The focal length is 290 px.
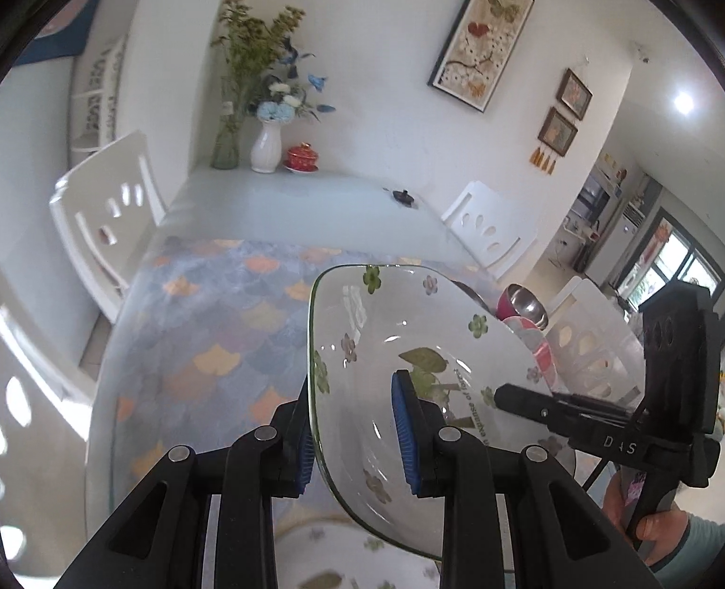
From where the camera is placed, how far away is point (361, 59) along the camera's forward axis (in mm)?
696

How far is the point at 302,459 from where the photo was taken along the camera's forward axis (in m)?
0.07

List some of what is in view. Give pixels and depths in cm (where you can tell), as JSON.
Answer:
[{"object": "white squarish plate", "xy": [383, 348]}, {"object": "red lidded cup", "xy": [303, 159], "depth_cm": 80.9}]

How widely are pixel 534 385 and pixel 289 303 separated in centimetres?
33.7

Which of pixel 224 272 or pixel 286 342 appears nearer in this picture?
pixel 286 342

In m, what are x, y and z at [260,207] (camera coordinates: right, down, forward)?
(-0.232, -0.202, 0.618)

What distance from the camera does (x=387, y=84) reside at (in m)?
0.78

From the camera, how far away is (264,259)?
0.47 m

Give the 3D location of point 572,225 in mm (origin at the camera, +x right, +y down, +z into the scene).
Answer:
(3188, -1067, 3471)

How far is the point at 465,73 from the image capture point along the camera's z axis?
30.23 inches

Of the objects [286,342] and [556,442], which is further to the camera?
[286,342]

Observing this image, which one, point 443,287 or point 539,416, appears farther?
point 443,287

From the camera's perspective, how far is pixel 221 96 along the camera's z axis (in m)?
0.60

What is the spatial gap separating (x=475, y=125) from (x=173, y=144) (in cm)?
105.2

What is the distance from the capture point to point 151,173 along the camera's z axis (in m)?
0.52

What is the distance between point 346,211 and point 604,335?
72.2cm

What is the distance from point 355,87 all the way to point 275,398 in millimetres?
913

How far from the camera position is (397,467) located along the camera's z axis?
0.12m
